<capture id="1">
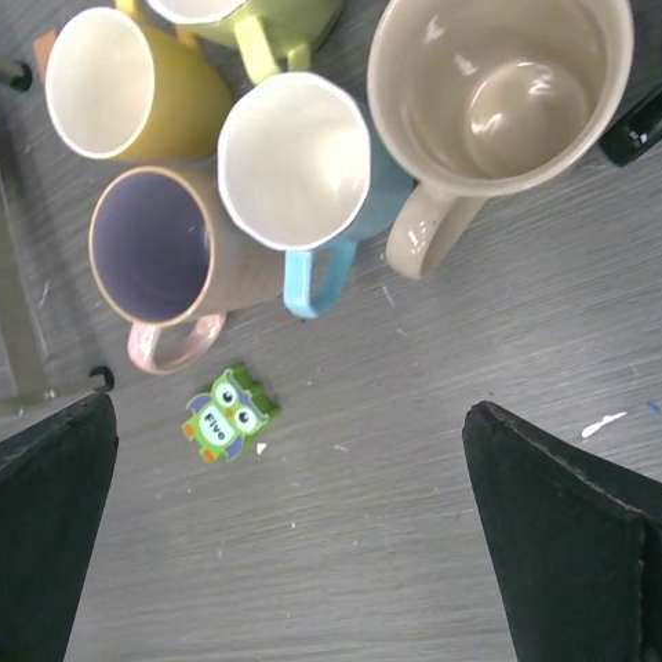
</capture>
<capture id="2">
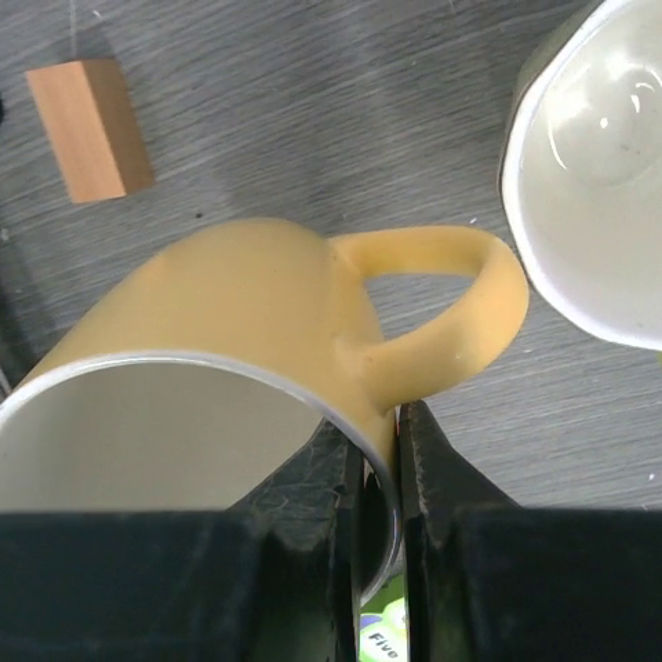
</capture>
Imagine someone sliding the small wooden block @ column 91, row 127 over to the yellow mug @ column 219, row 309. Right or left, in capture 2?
Right.

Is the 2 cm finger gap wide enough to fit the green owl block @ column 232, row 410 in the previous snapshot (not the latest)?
No.

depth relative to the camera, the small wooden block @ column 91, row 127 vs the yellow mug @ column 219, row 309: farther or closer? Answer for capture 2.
Farther.

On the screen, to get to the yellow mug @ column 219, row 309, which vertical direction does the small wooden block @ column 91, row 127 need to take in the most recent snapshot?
Down.

